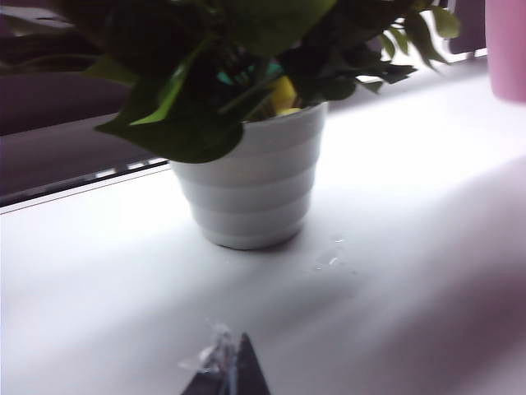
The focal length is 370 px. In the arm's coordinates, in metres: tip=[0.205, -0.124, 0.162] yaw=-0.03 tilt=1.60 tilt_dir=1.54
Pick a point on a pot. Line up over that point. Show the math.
Pot: at (249, 197)
Where the gripper would land: below the picture
Offset right in the picture: about -0.015 m
Offset up in the picture: about 0.204 m
Picture right, in the arm's axes = (cos(yaw), sin(yaw)) = (cos(-0.03), sin(-0.03)) = (1.000, -0.030)
Picture up, in the arm's axes = (-sin(yaw), cos(yaw)) = (0.030, 1.000)
Move = offset right * picture right + offset up * picture up = -0.015 * (1.000, -0.030) + 0.204 * (0.030, 1.000) = (-0.009, 0.204) m
New position = tip + move = (0.205, -0.124) + (-0.009, 0.204) = (0.196, 0.080) m
Length of the move = sqrt((-0.009)^2 + 0.204^2) = 0.204 m
Lined up before moving (within 0.02 m)? 0.204 >= 0.02, so no
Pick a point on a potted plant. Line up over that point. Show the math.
Potted plant: at (231, 80)
Where the gripper would land: below the picture
Offset right in the picture: about -0.011 m
Offset up in the picture: about 0.164 m
Picture right, in the arm's axes = (cos(yaw), sin(yaw)) = (cos(-0.03), sin(-0.03)) = (1.000, -0.030)
Picture up, in the arm's axes = (-sin(yaw), cos(yaw)) = (0.030, 1.000)
Move = offset right * picture right + offset up * picture up = -0.011 * (1.000, -0.030) + 0.164 * (0.030, 1.000) = (-0.006, 0.164) m
New position = tip + move = (0.205, -0.124) + (-0.006, 0.164) = (0.199, 0.040) m
Length of the move = sqrt((-0.006)^2 + 0.164^2) = 0.164 m
Lined up before moving (within 0.02 m)? 0.164 >= 0.02, so no
